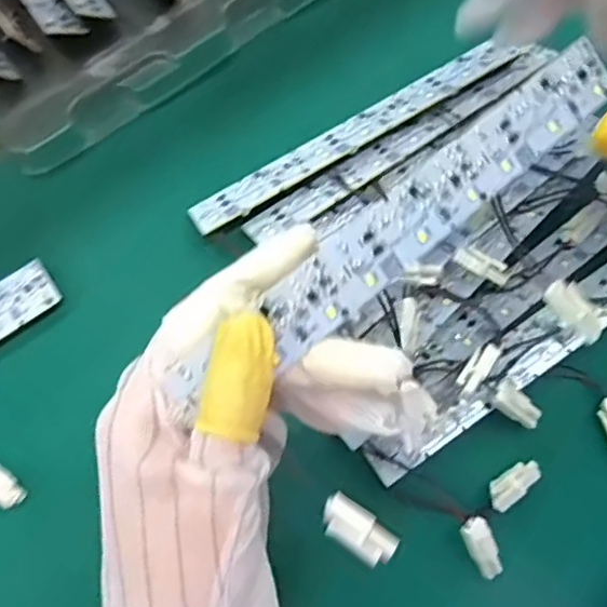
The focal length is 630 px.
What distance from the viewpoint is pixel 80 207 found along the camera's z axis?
0.357 meters

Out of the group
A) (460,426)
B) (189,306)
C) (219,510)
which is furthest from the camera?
(460,426)

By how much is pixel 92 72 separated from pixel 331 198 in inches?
5.41

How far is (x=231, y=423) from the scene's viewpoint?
0.185 metres

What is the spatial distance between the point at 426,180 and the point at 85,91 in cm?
19.2

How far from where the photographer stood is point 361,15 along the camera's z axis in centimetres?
35.0

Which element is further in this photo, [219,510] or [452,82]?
[452,82]

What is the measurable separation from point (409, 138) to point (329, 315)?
148 mm

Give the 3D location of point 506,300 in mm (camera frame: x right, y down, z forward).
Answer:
(98, -2, 305)

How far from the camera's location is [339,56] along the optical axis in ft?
1.161

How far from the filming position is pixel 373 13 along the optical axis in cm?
35.3

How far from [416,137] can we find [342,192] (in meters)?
0.051

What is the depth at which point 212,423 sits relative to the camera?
18.6 cm

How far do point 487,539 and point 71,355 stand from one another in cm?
22.5

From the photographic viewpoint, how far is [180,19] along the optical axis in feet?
1.062

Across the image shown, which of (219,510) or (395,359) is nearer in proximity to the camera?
(219,510)

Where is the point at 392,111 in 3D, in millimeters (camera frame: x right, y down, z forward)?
(47, -101, 318)

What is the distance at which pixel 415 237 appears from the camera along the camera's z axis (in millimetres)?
212

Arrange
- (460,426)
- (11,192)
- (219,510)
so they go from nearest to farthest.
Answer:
(219,510)
(460,426)
(11,192)

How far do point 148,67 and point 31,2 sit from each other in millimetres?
75

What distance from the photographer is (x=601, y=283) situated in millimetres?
314

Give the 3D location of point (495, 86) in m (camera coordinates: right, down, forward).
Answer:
(0.102, -0.115, 0.322)

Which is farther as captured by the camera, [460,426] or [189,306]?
[460,426]
